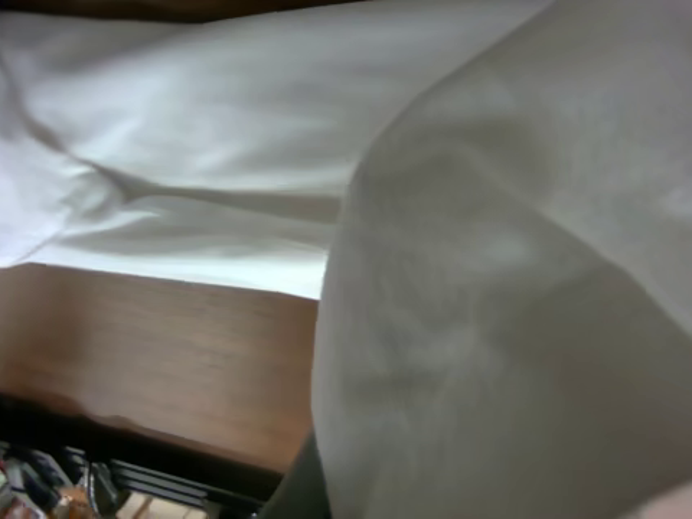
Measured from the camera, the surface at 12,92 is 19.4 centimetres away.
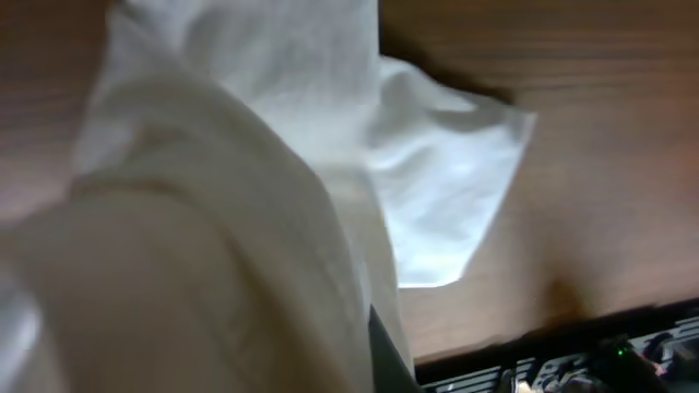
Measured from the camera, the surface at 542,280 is 36.2 centimetres away.
